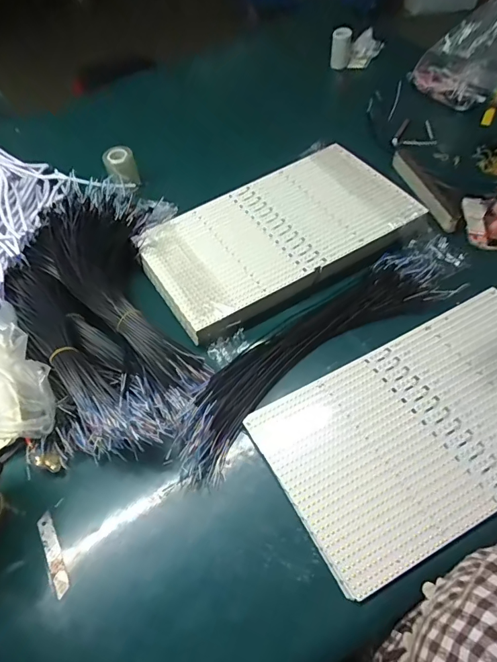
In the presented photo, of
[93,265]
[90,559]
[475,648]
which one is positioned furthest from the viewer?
[93,265]

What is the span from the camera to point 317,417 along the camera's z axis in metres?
0.51

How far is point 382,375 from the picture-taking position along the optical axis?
1.779 feet

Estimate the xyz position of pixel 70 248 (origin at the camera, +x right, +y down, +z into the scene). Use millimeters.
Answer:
(-263, -117, 609)

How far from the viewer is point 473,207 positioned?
0.72 m

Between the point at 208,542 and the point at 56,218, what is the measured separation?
506mm

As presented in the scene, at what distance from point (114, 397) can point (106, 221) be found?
0.30 metres

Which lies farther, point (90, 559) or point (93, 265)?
point (93, 265)

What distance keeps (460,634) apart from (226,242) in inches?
22.00

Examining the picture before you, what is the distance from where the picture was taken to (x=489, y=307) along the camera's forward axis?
59.6 centimetres

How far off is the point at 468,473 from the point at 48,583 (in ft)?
1.57

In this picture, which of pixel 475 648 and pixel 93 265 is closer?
pixel 475 648

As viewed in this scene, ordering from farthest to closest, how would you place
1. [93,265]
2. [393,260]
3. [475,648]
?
[393,260]
[93,265]
[475,648]

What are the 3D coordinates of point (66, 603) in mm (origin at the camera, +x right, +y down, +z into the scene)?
(-194, 291, 390)

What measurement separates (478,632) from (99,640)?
0.35 m

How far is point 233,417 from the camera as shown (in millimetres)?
509

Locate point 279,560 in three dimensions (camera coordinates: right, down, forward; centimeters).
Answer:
(3.3, 24.8, 41.4)

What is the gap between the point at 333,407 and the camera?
0.52 m

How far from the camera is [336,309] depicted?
0.62 m

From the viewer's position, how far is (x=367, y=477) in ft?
1.51

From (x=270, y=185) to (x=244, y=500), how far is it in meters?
0.52

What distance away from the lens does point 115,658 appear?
0.36 m

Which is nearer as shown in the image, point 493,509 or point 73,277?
point 493,509
